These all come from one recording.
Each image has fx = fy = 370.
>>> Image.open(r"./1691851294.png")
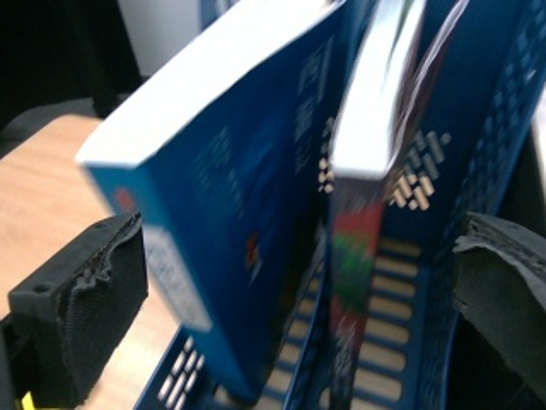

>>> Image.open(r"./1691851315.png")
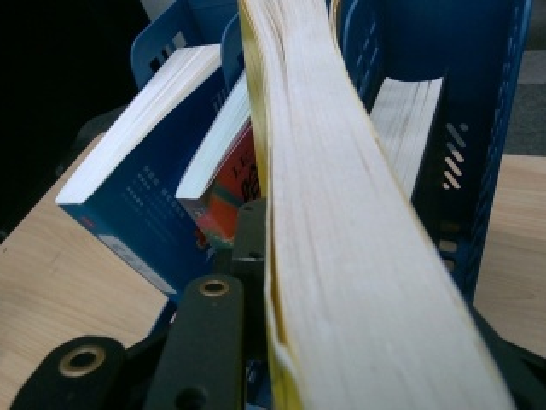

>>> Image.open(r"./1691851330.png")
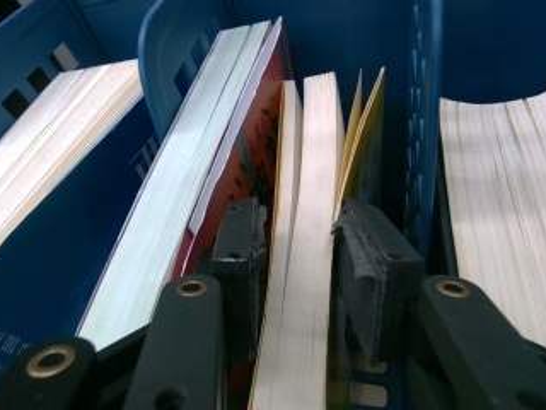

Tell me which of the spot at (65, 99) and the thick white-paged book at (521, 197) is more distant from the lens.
spot at (65, 99)

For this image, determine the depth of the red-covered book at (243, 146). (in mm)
119

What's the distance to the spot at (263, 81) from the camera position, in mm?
134

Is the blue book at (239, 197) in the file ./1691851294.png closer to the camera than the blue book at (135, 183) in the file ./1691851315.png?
Yep.

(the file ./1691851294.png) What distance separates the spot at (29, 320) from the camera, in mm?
58

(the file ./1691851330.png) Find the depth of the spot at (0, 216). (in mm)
115

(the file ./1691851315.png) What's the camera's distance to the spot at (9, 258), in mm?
600

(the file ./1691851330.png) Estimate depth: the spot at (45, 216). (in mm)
117

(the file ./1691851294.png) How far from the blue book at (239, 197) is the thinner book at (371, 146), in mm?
91

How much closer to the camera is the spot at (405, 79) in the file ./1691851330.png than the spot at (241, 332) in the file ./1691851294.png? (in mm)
49

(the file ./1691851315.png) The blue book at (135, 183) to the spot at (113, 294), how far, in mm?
304

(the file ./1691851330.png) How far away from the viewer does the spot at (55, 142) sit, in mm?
136

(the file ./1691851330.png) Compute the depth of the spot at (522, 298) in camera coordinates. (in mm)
96

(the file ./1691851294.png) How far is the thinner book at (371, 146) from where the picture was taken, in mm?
116

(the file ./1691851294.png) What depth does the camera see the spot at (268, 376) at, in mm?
305

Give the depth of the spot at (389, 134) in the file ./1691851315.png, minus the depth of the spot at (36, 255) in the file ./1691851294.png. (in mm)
-193

